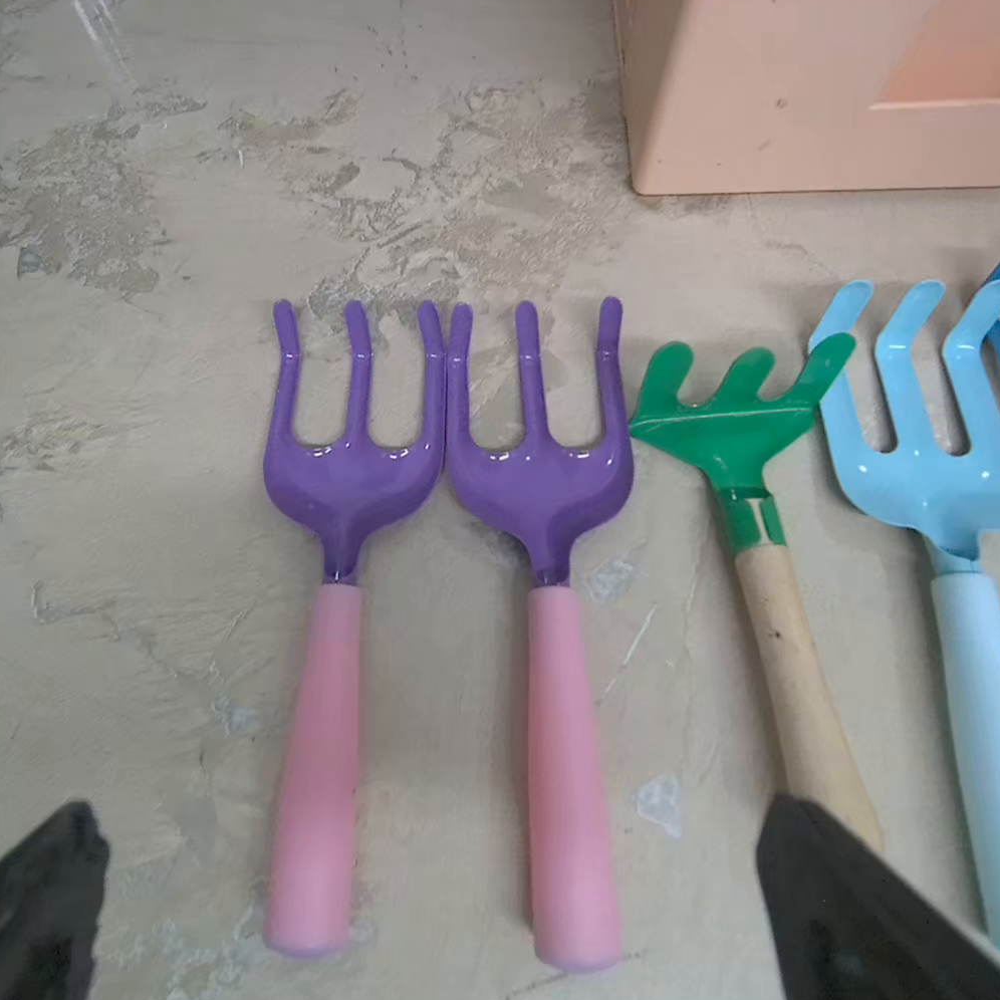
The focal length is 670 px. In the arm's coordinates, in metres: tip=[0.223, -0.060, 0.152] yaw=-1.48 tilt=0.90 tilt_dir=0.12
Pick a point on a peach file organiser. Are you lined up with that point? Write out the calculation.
Peach file organiser: at (877, 28)
Spot straight below the gripper: (461, 812)
Gap right in the image ≈ 0.148 m
Gap up in the image ≈ 0.228 m
Image right, in the arm's axes = (cos(yaw), sin(yaw)) = (cos(-1.48), sin(-1.48)) = (0.091, -0.996)
Image up, in the arm's axes = (-sin(yaw), cos(yaw)) = (0.996, 0.091)
Move = gap right × image right + gap up × image up = 0.148 × (0.091, -0.996) + 0.228 × (0.996, 0.091) = (0.241, -0.127) m
New position = tip + move = (0.223, -0.060) + (0.241, -0.127) = (0.464, -0.187) m
Length of the move = √(0.241² + (-0.127)²) = 0.272 m
Lined up (within 0.02 m)? 0.272 ≥ 0.02, so no
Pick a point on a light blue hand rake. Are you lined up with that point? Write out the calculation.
Light blue hand rake: at (950, 496)
Spot straight below the gripper: (461, 812)
Gap right in the image ≈ 0.182 m
Gap up in the image ≈ 0.097 m
Image right, in the arm's axes = (cos(yaw), sin(yaw)) = (cos(-1.48), sin(-1.48)) = (0.091, -0.996)
Image up, in the arm's axes = (-sin(yaw), cos(yaw)) = (0.996, 0.091)
Move = gap right × image right + gap up × image up = 0.182 × (0.091, -0.996) + 0.097 × (0.996, 0.091) = (0.113, -0.172) m
New position = tip + move = (0.223, -0.060) + (0.113, -0.172) = (0.336, -0.232) m
Length of the move = √(0.113² + (-0.172)²) = 0.206 m
Lined up (within 0.02 m)? 0.206 ≥ 0.02, so no
